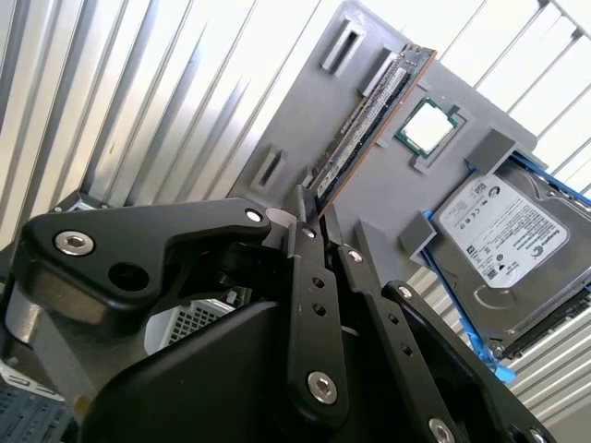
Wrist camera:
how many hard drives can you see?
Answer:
one
Estimate the real-world distance between the spot at [436, 112] and the grey holder tray located at [388, 194]. (Unit: centimetres) Digits only.
Answer:
8.2
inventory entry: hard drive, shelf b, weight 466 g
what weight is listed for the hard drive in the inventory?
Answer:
the inventory lists the hard drive at 466 g.
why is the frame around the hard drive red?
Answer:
it's not red, it's blue
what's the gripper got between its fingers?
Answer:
a long thin circuit board, like a memory stick
